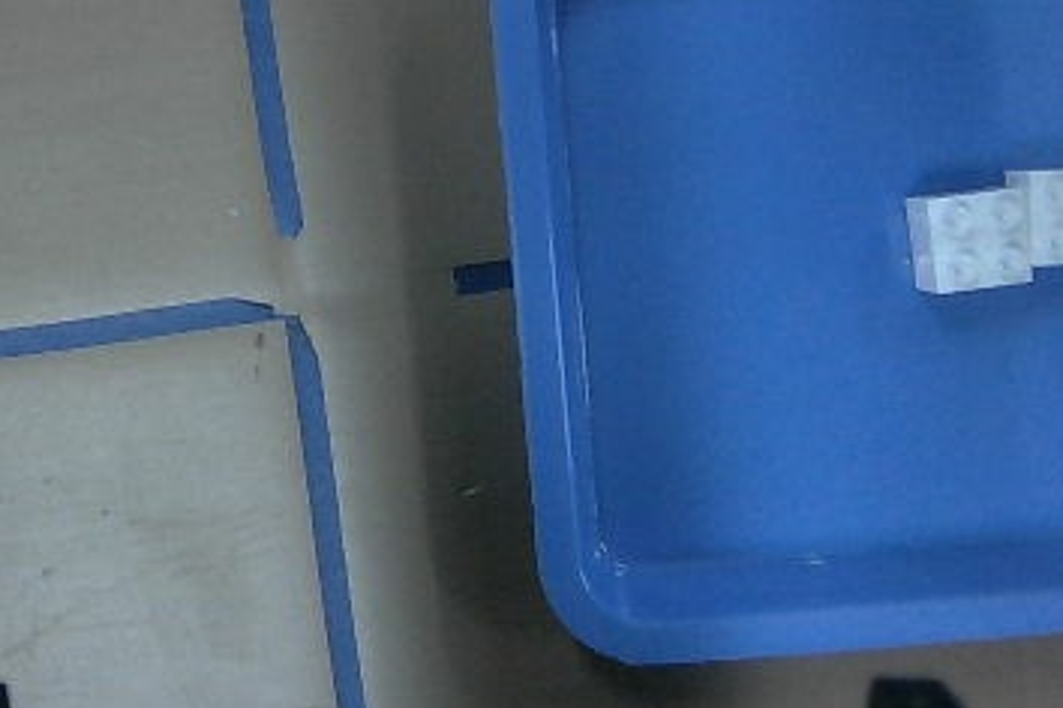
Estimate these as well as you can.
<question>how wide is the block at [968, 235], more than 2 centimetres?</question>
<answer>Yes</answer>
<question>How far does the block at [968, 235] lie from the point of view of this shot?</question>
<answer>It's 18.3 inches away.</answer>
